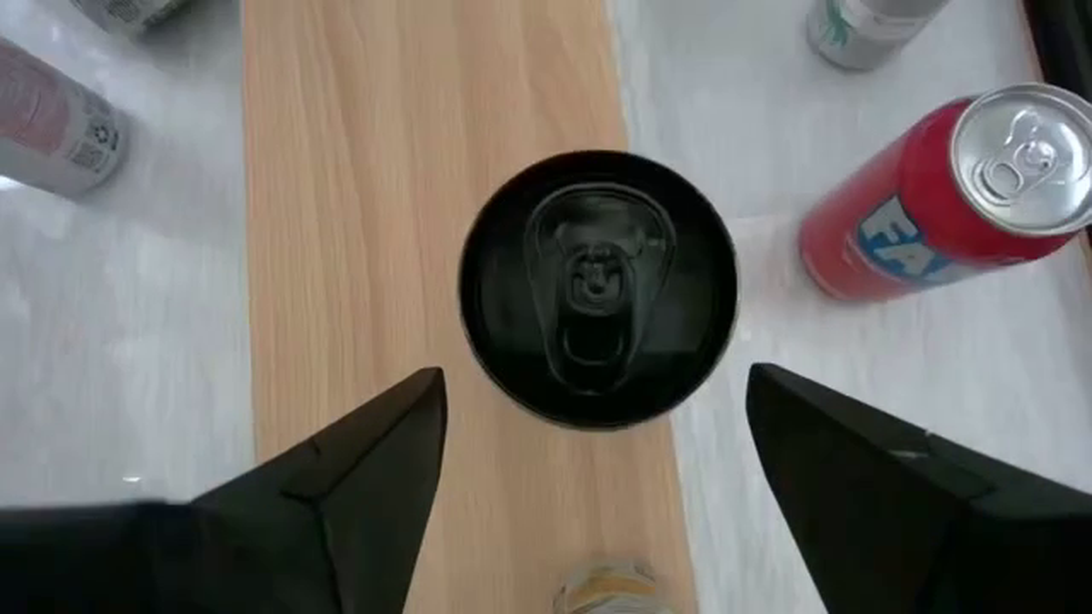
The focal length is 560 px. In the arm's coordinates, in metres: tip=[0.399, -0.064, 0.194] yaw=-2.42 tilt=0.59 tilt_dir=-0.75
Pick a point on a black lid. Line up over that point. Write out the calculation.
Black lid: at (598, 273)
Where the gripper would land: (601, 400)
Gap right in the picture ≈ 0.000 m
Gap up in the picture ≈ 0.024 m
Picture right, in the arm's axes = (cos(yaw), sin(yaw)) = (cos(-2.42), sin(-2.42)) = (-0.751, -0.661)
Picture up, in the arm's axes = (-sin(yaw), cos(yaw)) = (0.661, -0.751)
Move = gap right × picture right + gap up × picture up = 0.000 × (-0.751, -0.661) + 0.024 × (0.661, -0.751) = (0.016, -0.018) m
Goal = tip + move = (0.399, -0.064) + (0.016, -0.018) = (0.415, -0.082) m
Length of the move = √(0.016² + (-0.018)²) = 0.024 m
Lined up before the move (within 0.02 m)? 0.024 ≥ 0.02, so no
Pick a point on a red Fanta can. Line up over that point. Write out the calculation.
Red Fanta can: at (968, 198)
Where the gripper would land: (601, 400)
Gap right in the picture ≈ 0.128 m
Gap up in the picture ≈ 0.071 m
Picture right, in the arm's axes = (cos(yaw), sin(yaw)) = (cos(-2.42), sin(-2.42)) = (-0.751, -0.661)
Picture up, in the arm's axes = (-sin(yaw), cos(yaw)) = (0.661, -0.751)
Move = gap right × picture right + gap up × picture up = 0.128 × (-0.751, -0.661) + 0.071 × (0.661, -0.751) = (-0.049, -0.138) m
Goal = tip + move = (0.399, -0.064) + (-0.049, -0.138) = (0.350, -0.202) m
Length of the move = √((-0.049)² + (-0.138)²) = 0.146 m
Lined up before the move (within 0.02 m)? 0.146 ≥ 0.02, so no
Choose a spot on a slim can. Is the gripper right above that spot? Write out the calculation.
Slim can: at (62, 127)
Where the gripper would land: (601, 400)
Gap right in the picture ≈ -0.277 m
Gap up in the picture ≈ 0.151 m
Picture right, in the arm's axes = (cos(yaw), sin(yaw)) = (cos(-2.42), sin(-2.42)) = (-0.751, -0.661)
Picture up, in the arm's axes = (-sin(yaw), cos(yaw)) = (0.661, -0.751)
Move = gap right × picture right + gap up × picture up = -0.277 × (-0.751, -0.661) + 0.151 × (0.661, -0.751) = (0.308, 0.070) m
Goal = tip + move = (0.399, -0.064) + (0.308, 0.070) = (0.707, 0.006) m
Length of the move = √(0.308² + 0.070²) = 0.316 m
Lined up (within 0.02 m)? 0.316 ≥ 0.02, so no
